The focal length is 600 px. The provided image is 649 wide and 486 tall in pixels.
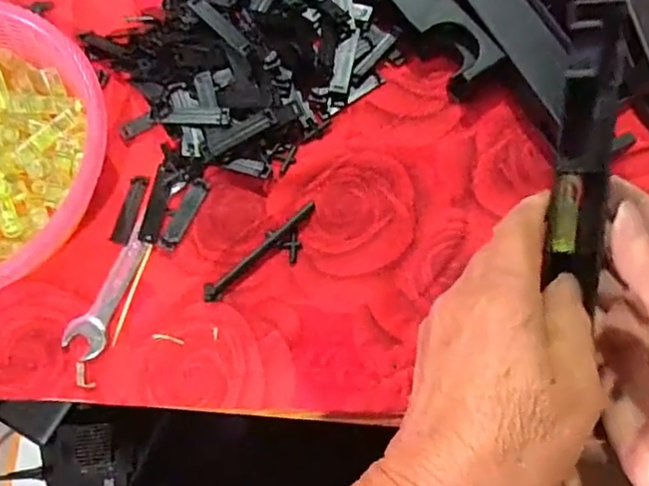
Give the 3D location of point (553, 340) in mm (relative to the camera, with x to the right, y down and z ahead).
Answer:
(91, 39, 242)

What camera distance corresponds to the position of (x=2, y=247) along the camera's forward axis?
30.3 centimetres

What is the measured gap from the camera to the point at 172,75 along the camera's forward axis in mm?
347

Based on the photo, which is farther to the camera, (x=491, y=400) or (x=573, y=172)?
(x=573, y=172)

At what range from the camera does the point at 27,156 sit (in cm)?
31.4

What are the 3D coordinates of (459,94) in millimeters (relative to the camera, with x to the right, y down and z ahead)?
(81, -89, 362)

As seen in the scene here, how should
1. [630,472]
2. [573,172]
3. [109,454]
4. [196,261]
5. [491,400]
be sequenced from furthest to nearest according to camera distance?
[109,454]
[196,261]
[573,172]
[630,472]
[491,400]

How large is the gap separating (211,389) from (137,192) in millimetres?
120

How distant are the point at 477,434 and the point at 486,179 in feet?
0.55

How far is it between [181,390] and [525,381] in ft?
0.56

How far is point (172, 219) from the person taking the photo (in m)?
0.33

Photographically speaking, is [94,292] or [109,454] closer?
[94,292]

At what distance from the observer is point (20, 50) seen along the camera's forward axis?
1.109 feet

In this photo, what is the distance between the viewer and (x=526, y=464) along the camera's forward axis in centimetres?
21.6

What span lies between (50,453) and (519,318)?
562 millimetres

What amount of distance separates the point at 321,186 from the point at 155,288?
109mm

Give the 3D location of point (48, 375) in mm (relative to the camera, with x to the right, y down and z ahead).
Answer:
(-142, 69, 302)

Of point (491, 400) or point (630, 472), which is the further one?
point (630, 472)

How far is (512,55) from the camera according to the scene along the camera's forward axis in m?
0.35

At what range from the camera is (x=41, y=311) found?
317 millimetres

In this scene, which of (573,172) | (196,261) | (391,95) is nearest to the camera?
(573,172)

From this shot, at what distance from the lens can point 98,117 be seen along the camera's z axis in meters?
0.30

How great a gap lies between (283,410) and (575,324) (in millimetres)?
144
